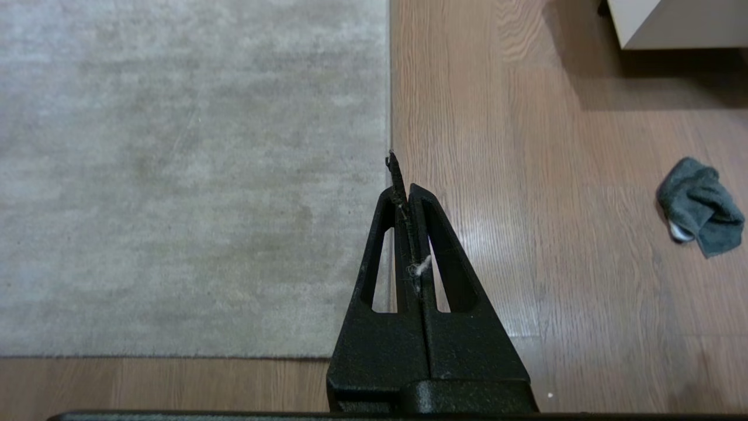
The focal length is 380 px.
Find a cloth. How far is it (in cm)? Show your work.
Pixel: (698, 204)
Endpoints: (672, 167), (723, 253)
Span in pixels = √((723 - 672)² + (253 - 167)²) = 100 px
Actual span ≈ 18.6 cm
Distance = focal length · actual span / span in pixels = 380 · 18.6 / 100 = 70.7 cm
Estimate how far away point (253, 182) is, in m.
0.789
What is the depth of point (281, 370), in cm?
67.4
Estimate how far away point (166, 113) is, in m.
0.850
